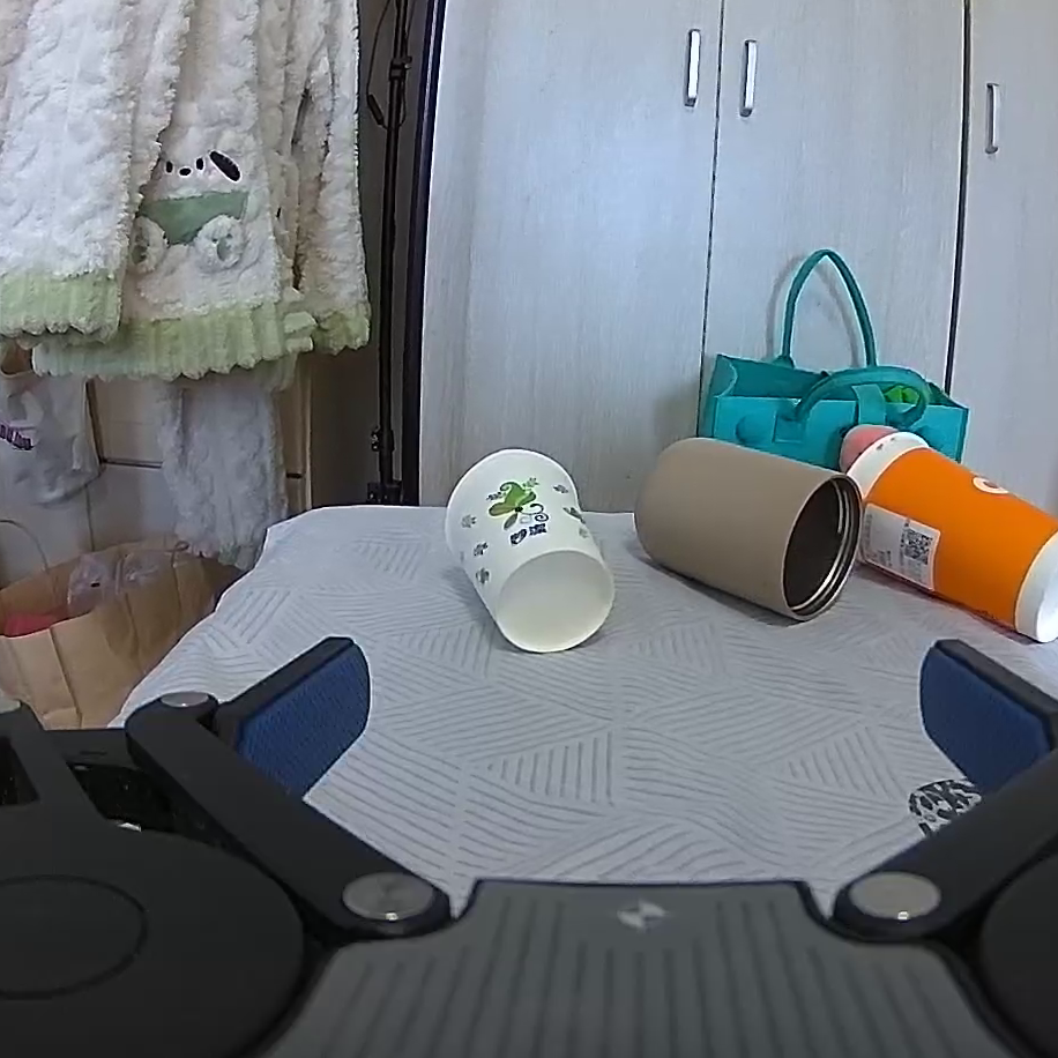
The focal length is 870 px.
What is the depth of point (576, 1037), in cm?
4.6
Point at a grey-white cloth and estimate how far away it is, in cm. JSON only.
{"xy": [705, 740], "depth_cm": 30.0}
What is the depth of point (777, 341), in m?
1.081
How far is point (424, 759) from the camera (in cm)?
27.0
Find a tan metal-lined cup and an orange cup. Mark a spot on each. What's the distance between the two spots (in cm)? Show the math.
Tan metal-lined cup: at (755, 527), depth ≈ 40.6 cm
Orange cup: at (943, 527), depth ≈ 43.1 cm
Offset in the image plane ≈ 10.4 cm
Depth offset = 43.1 − 40.6 = 2.5 cm
Total distance = √(offset in the image plane² + depth offset²) = √(10.4² + 2.5²) = 10.7 cm
